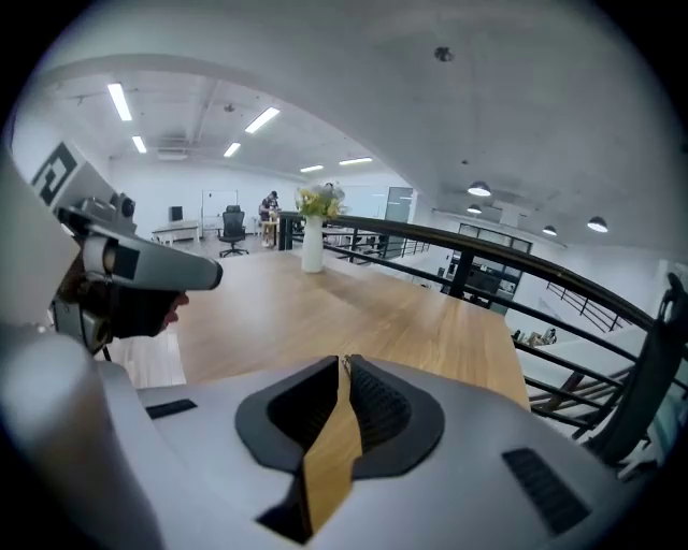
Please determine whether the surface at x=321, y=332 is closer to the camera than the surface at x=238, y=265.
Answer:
Yes.
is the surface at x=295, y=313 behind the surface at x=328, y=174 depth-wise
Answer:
No.
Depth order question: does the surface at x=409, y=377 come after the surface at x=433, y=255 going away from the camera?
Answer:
No.
